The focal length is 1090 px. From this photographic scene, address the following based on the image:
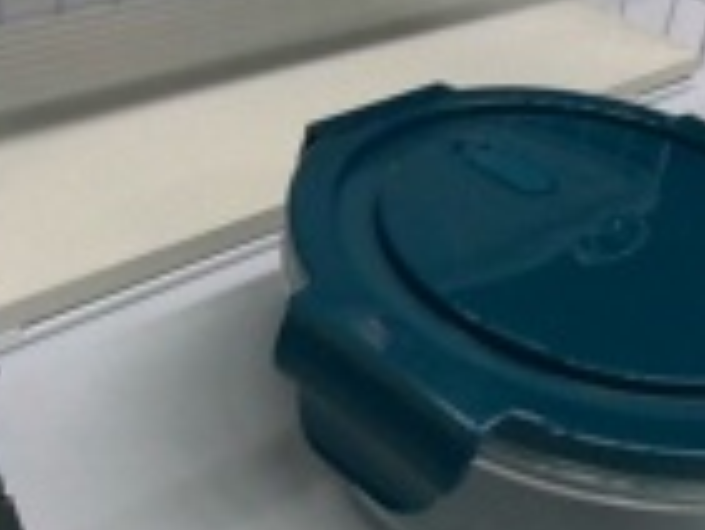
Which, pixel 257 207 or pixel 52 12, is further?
pixel 52 12

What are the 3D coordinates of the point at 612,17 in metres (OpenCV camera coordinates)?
(0.125, -0.118, 0.516)

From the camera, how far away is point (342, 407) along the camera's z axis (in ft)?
0.691

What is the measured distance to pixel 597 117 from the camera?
0.298 metres

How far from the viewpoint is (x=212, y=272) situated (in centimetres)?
33.5

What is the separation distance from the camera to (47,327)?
0.300 metres

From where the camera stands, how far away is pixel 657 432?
19.5 centimetres

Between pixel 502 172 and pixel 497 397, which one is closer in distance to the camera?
pixel 497 397

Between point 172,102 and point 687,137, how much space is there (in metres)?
0.187

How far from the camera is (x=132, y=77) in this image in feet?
1.325

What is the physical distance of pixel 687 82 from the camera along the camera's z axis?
0.495m

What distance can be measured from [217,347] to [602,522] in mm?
116

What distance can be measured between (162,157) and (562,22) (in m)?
0.227

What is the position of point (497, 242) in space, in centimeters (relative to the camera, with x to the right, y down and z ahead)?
(3.3, -0.5, 24.1)

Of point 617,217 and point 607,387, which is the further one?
point 617,217

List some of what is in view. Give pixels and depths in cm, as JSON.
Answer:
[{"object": "dark teal clip-on lid", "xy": [617, 292], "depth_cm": 23.0}]

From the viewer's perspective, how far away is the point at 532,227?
249mm

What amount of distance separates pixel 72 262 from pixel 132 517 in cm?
8.7
